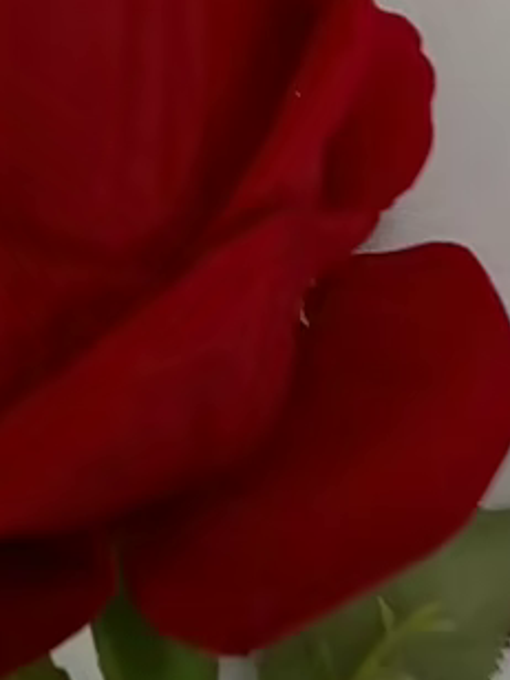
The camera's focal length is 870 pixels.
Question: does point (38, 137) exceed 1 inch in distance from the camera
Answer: Yes

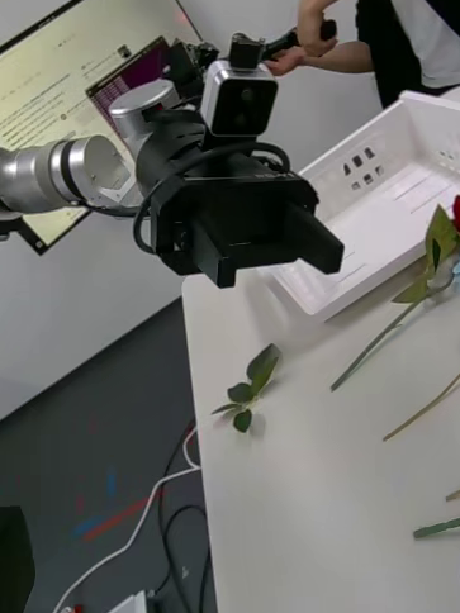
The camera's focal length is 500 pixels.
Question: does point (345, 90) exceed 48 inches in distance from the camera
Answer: Yes

